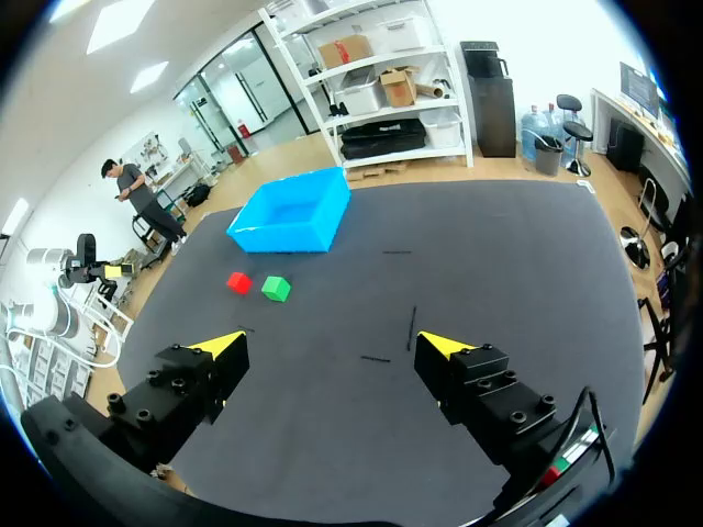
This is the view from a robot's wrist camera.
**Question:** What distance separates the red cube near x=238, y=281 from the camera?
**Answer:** Around 40.4 cm

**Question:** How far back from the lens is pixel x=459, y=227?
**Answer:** Around 32.8 cm

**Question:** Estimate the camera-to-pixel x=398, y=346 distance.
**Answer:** Around 25.3 cm

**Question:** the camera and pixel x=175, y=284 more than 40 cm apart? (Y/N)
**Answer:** Y

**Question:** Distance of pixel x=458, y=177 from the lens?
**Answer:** Around 151.6 cm

